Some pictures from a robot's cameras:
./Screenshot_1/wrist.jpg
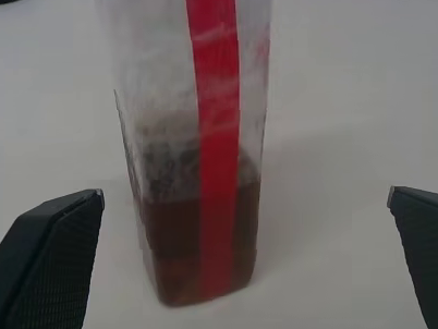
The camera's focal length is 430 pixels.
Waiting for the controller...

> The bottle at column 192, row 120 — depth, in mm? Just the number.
124
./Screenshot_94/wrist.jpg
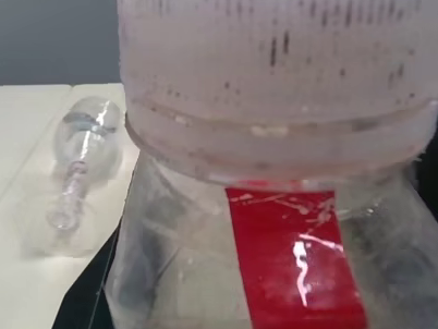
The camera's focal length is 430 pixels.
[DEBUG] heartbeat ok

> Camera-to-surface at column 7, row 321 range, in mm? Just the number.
310
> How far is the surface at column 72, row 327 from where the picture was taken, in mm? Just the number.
64
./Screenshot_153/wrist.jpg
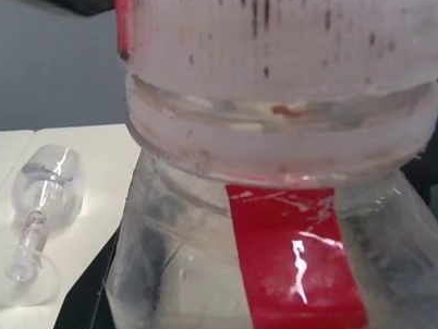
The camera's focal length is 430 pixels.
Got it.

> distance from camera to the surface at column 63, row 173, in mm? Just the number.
506
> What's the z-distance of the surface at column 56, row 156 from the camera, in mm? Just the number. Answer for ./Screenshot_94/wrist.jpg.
483
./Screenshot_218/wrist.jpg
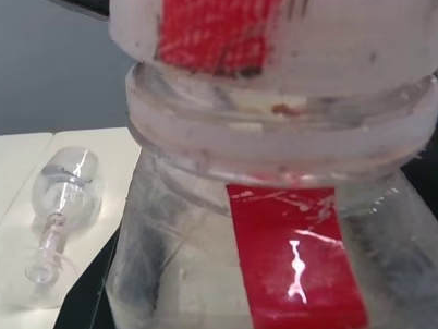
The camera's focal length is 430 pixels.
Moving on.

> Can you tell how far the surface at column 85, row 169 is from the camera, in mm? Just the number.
522
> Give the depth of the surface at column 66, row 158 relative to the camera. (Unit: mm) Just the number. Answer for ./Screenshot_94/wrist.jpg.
477
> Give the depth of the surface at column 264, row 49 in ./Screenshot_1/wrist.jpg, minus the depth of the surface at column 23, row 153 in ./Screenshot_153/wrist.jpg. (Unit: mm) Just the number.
-430
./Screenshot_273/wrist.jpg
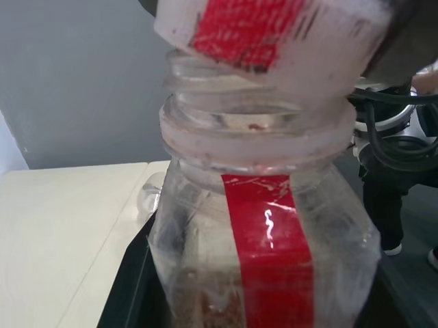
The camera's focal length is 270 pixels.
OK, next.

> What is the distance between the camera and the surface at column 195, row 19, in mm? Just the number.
87
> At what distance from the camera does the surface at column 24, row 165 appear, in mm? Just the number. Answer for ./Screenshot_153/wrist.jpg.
527
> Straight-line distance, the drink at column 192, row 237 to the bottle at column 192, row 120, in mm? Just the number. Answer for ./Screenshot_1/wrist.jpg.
47
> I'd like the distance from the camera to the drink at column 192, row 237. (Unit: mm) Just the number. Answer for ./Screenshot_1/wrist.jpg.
150
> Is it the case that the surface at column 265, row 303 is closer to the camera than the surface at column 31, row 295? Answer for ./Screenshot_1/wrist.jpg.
no
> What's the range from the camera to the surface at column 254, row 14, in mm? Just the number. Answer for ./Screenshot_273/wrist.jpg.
85
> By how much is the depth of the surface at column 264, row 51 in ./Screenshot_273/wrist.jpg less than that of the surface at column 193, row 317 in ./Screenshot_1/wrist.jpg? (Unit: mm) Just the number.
76
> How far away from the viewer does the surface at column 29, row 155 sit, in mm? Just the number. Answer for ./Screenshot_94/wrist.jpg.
489
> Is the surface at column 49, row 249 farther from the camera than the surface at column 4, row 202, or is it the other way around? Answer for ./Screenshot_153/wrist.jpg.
surface at column 4, row 202
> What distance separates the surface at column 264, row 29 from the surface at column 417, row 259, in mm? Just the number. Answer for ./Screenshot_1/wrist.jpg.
69
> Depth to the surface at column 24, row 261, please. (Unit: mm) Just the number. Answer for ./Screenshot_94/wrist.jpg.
358
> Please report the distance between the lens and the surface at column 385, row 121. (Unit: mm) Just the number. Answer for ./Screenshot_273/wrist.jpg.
248
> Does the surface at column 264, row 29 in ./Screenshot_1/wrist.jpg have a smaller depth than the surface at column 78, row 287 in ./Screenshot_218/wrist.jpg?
no
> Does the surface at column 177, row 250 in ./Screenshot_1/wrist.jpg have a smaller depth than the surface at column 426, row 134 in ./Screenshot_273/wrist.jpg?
yes
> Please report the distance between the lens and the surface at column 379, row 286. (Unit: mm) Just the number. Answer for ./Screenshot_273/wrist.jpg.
63
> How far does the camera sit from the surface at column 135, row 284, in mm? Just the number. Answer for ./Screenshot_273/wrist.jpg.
58
